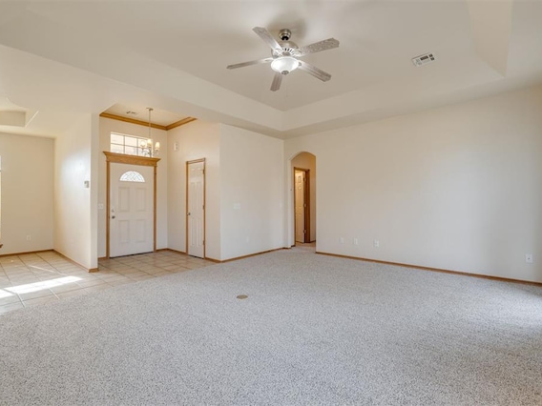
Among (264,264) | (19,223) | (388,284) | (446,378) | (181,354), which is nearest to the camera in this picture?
(446,378)

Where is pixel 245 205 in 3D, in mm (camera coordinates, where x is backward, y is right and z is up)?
(-6246, -575, -55)

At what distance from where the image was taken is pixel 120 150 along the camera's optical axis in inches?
258

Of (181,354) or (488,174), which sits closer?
(181,354)

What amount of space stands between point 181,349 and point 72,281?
326cm

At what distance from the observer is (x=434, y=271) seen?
15.5ft

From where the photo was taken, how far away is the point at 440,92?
4146mm

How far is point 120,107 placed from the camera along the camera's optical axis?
5728 mm

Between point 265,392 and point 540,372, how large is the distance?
202 centimetres

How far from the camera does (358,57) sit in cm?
385

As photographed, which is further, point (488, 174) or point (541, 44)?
point (488, 174)

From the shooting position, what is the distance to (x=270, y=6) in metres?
2.81

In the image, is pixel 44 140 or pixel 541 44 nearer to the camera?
pixel 541 44

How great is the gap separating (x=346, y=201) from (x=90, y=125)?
533 cm

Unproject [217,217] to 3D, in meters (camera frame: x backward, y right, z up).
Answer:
(-5.75, -1.13, -0.31)

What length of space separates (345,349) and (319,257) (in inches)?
149

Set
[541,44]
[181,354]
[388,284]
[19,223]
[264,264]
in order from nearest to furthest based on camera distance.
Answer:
[181,354] < [541,44] < [388,284] < [264,264] < [19,223]

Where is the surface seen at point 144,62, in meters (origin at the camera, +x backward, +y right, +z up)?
(-3.88, -1.79, 2.00)

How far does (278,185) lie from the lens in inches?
279

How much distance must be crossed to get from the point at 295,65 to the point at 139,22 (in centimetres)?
182

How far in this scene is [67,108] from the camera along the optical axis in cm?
481

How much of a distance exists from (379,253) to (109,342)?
4.78 metres

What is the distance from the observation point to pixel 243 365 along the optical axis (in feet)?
6.85
